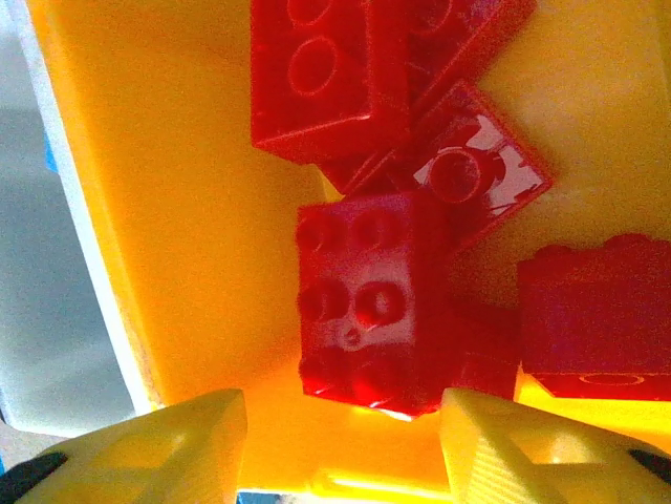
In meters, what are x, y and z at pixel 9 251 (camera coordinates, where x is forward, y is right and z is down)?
(0.168, -0.135, -0.002)

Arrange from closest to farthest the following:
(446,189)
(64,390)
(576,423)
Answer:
(576,423), (446,189), (64,390)

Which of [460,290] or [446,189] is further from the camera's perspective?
[460,290]

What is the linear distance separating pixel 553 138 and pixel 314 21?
0.065 metres

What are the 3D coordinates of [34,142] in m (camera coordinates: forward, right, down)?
(0.179, -0.134, -0.050)

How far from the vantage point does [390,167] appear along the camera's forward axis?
4.13 inches

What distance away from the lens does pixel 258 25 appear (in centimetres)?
9.0

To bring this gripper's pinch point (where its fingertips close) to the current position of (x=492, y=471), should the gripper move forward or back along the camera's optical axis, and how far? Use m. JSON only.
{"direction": "back", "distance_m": 0.027}

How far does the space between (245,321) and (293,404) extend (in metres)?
0.028

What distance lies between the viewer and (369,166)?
0.107m

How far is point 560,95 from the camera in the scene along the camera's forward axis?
10.0 cm

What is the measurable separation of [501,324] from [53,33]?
0.124 m

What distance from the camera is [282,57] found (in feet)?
0.290

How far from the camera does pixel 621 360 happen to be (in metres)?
0.084

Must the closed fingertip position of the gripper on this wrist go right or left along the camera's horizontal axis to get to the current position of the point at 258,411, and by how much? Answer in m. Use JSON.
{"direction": "left", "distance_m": 0.022}

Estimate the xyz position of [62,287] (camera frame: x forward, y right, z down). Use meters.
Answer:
(0.182, -0.123, 0.014)

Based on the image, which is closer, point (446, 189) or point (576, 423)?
point (576, 423)

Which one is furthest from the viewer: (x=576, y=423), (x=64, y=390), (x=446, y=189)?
(x=64, y=390)

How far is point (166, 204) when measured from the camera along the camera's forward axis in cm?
9.8

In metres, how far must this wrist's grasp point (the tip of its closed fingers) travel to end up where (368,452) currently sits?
0.035

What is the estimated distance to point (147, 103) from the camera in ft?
0.318

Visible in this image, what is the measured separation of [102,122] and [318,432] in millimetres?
99

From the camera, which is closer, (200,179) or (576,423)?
(576,423)

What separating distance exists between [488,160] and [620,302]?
0.041 meters

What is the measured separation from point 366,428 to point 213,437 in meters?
0.066

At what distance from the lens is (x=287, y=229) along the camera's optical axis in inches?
4.88

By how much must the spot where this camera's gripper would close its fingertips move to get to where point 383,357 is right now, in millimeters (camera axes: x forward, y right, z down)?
(-5, 8, -13)
